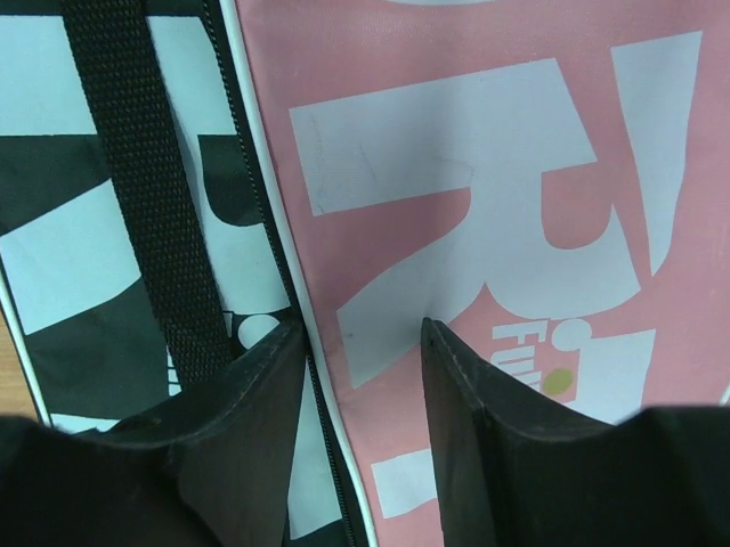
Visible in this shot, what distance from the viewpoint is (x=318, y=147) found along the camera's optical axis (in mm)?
126

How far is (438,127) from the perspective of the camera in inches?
5.11

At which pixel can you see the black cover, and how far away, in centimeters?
(35, 251), 13.7 centimeters

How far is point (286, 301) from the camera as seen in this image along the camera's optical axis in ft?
0.47

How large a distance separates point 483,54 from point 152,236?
0.10 m

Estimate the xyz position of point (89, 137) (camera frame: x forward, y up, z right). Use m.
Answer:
(0.124, 0.035, -0.070)

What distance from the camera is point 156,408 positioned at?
0.08 meters

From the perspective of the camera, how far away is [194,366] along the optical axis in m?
0.14

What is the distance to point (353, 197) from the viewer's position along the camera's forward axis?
13.3cm

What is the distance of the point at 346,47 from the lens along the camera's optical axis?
11.8 cm

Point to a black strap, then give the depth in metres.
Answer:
[144,182], 0.127 metres

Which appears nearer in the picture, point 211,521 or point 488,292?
point 211,521

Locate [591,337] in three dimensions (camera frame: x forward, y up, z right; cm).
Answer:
(16.9, -2.2, 7.9)

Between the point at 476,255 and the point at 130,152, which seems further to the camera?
the point at 476,255

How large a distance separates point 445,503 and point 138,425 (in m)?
0.07

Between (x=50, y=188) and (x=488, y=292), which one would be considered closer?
(x=50, y=188)

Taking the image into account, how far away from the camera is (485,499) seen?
0.233 ft

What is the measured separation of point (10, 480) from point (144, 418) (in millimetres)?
45
